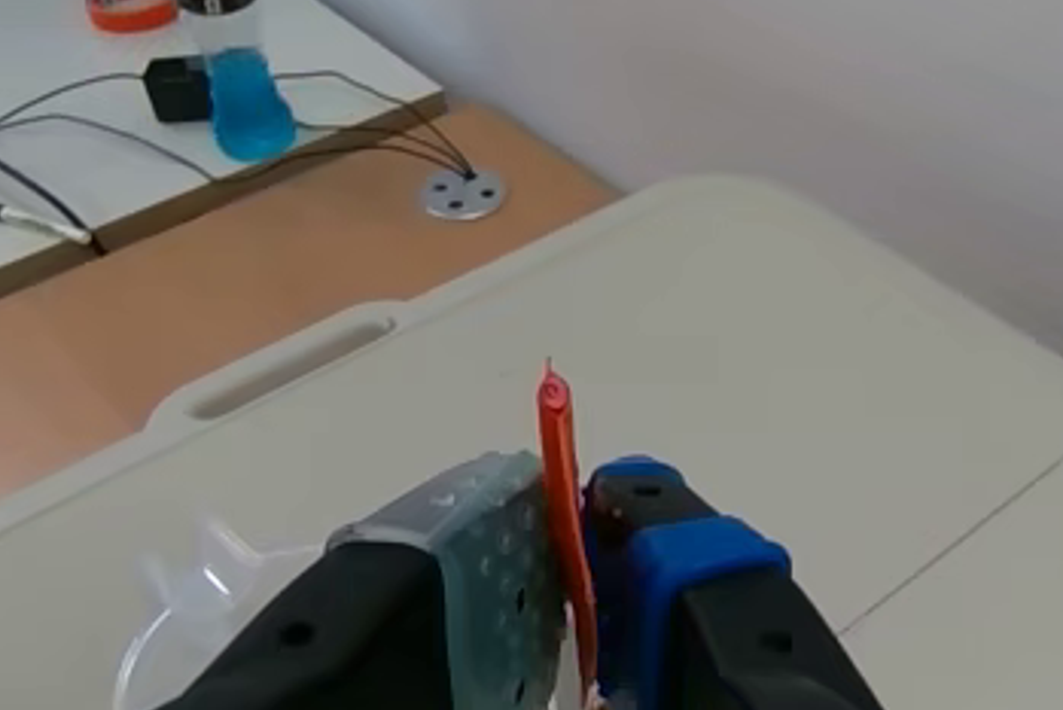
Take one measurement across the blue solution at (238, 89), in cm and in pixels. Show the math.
Physical span ≈ 9.3 cm
Opposite edges: (223, 50), (266, 158)
Apparent span = √((266 − 223)² + (158 − 50)²) = 116 px
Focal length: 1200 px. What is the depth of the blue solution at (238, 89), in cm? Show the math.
Distance from the camera = focal length × physical span ÷ apparent span = 1200 × 9.3 ÷ 116 = 96.2 cm
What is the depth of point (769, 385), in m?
0.54
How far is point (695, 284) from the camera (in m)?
0.59
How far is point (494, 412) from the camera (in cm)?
52.7
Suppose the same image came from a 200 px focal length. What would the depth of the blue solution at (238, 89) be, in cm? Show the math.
Distance from the camera = focal length × physical span ÷ apparent span = 200 × 9.3 ÷ 116 = 16.0 cm
